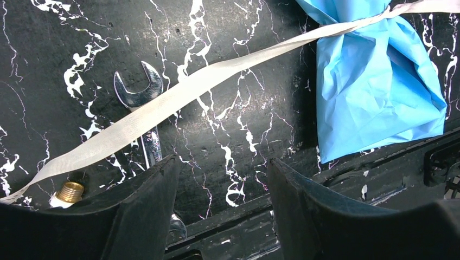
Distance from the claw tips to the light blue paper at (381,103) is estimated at 0.19 m.
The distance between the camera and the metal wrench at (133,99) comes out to 0.24 m.
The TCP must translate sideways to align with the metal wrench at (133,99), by 0.09 m to the left.
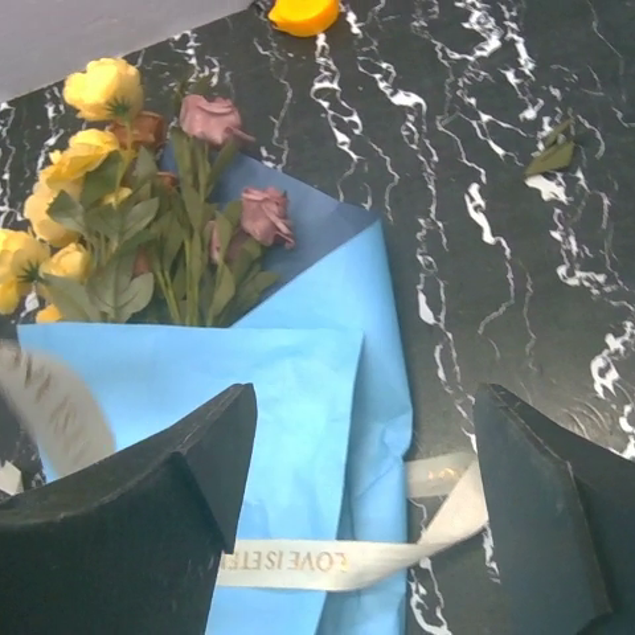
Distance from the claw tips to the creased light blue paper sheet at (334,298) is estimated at 0.22 m.
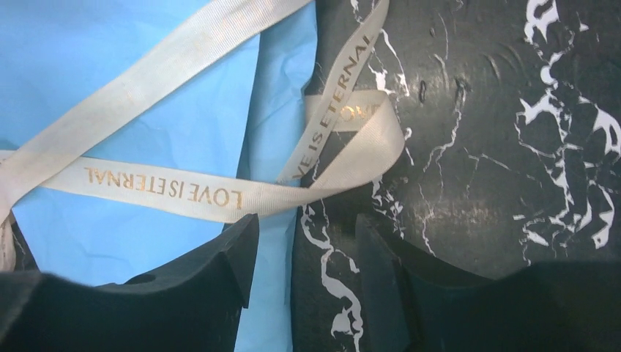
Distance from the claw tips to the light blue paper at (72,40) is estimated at 0.17 m.
